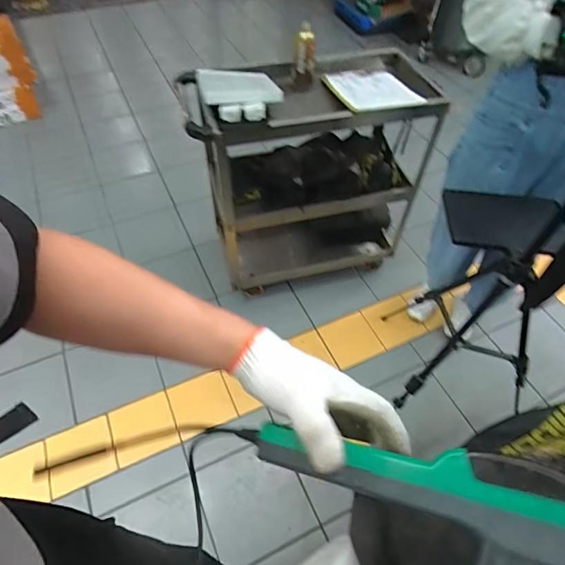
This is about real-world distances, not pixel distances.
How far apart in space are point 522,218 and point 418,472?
89.8 centimetres

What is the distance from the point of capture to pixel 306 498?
1.266 meters

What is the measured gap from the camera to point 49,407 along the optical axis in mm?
1572

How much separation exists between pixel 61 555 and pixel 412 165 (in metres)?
1.681

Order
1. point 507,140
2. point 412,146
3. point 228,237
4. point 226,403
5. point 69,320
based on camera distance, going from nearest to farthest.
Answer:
point 69,320 → point 507,140 → point 226,403 → point 412,146 → point 228,237

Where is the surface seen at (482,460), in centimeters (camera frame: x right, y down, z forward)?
(13.1, 11.6, 27.0)

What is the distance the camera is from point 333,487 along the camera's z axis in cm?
127.7

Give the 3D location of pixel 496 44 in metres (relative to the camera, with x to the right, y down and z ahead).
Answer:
(0.473, -0.526, 0.911)

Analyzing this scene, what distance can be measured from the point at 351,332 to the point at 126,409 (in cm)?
89.9

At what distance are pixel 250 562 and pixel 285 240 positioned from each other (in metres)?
1.178

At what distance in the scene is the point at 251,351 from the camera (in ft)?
1.181

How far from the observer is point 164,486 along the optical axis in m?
1.298

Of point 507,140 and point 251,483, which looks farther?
point 251,483

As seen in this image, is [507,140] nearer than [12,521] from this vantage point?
No

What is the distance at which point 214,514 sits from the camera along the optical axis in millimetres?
1273

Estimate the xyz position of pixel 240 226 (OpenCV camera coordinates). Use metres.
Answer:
(-0.136, -0.178, 1.317)

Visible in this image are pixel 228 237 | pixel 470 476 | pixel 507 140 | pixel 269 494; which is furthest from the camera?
pixel 228 237

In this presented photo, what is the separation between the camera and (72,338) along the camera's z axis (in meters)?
0.363

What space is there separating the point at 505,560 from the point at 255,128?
3.280ft

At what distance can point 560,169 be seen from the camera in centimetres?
101.7

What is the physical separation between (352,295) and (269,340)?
4.792ft

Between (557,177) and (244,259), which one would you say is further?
(244,259)

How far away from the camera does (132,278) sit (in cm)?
35.6
